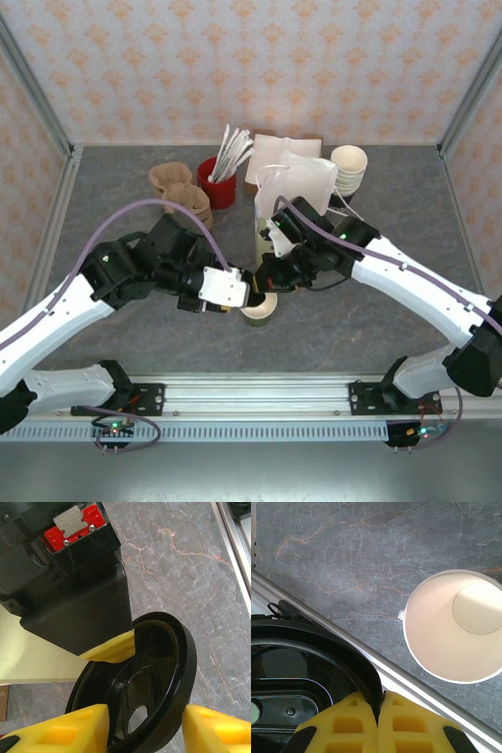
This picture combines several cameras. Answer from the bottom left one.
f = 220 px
Ignoring left-right and up-down, how far ahead of the fingers along the tool axis is the lid at column 151, row 677?
Answer: That'd be 4.4 centimeters.
